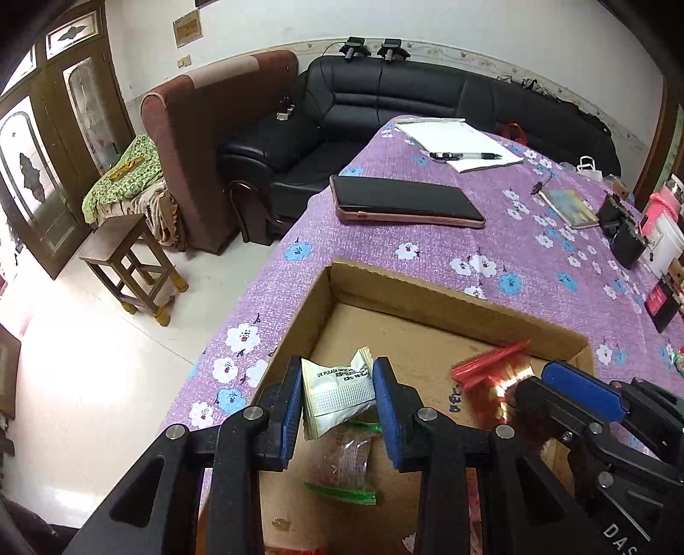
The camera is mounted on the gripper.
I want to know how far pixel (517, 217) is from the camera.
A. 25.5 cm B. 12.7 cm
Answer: A
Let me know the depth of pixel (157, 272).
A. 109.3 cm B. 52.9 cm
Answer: A
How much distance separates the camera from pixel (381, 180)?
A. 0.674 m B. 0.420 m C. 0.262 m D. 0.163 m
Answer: C
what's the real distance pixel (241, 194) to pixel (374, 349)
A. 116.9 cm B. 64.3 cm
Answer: A
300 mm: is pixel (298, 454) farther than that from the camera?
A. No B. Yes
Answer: A
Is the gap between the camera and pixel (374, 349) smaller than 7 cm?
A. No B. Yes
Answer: A
